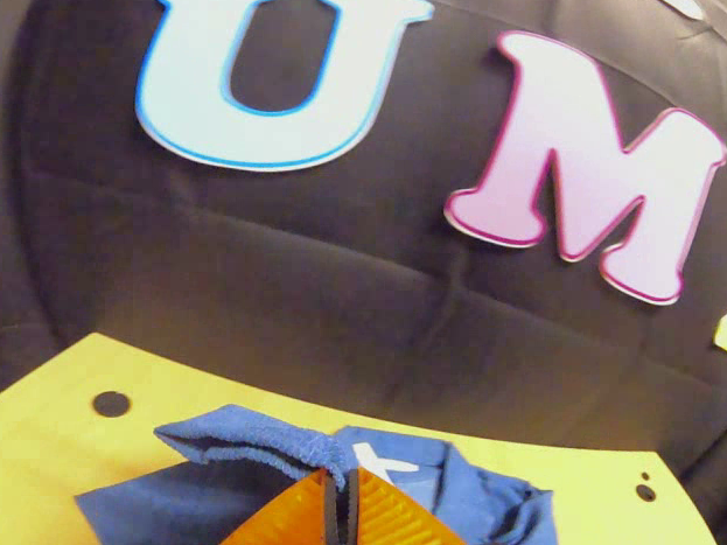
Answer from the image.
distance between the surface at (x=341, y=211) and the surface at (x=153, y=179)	22 centimeters
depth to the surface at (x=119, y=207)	38 centimeters
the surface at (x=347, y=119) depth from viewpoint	34 centimeters
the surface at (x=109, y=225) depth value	39 centimeters
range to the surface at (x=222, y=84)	33 centimeters
